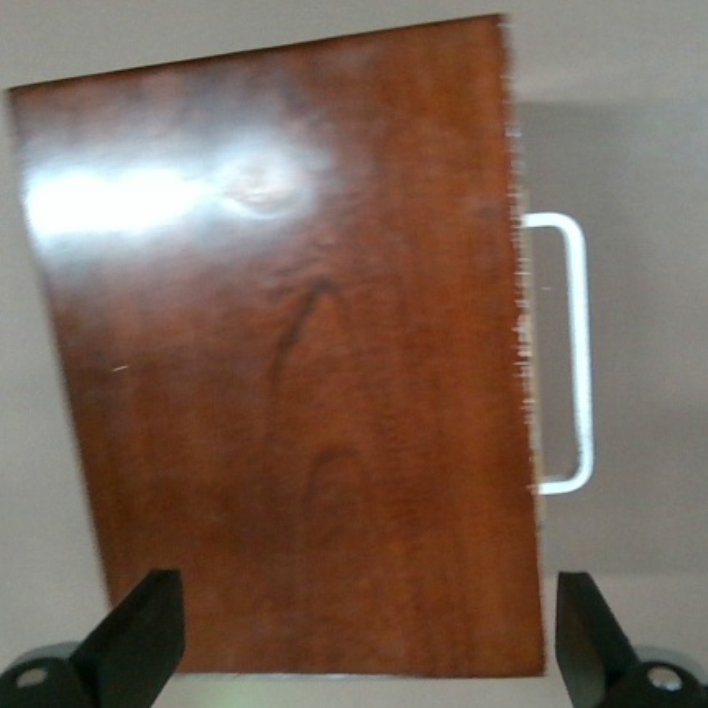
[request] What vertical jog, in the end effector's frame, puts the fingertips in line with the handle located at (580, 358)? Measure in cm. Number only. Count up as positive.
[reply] 3.4
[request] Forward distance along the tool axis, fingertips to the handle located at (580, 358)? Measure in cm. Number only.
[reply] 36.6
